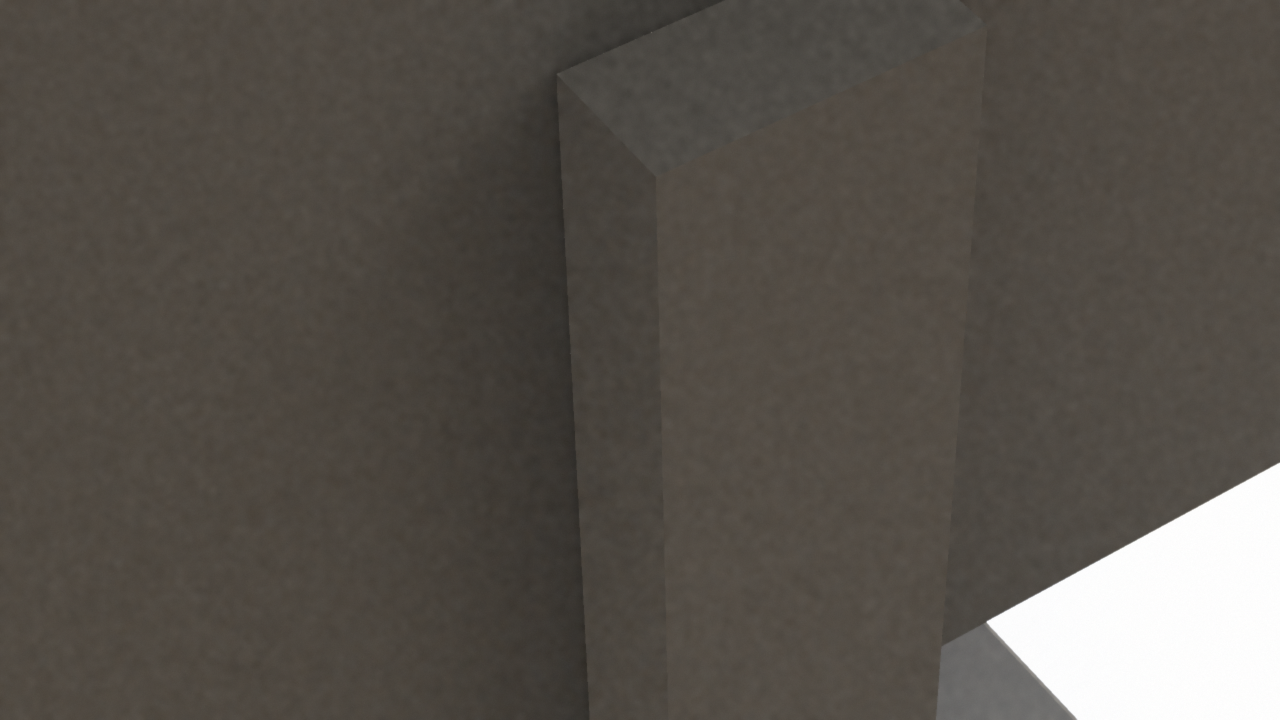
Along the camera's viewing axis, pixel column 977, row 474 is 0.572m out.
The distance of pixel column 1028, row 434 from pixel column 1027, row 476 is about 0.012m.
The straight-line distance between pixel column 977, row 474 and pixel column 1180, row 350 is 0.046m.
